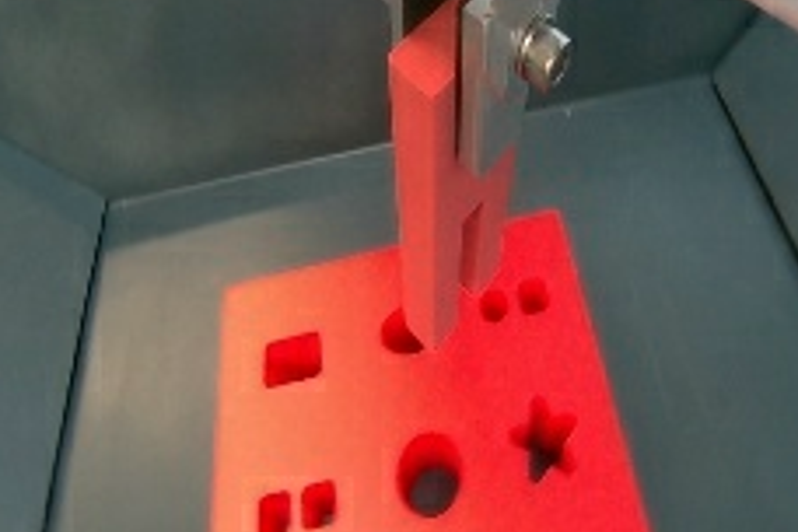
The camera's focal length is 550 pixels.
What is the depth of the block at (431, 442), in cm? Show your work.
True size ≈ 23.1 cm
Opposite edges: (218, 442), (624, 442)
Apparent size = 624 - 218 = 406 px
Depth = focal length · true size / apparent size = 550 · 23.1 / 406 = 31.3 cm
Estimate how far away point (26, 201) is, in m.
0.419
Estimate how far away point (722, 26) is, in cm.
45.6
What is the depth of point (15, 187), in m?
0.418
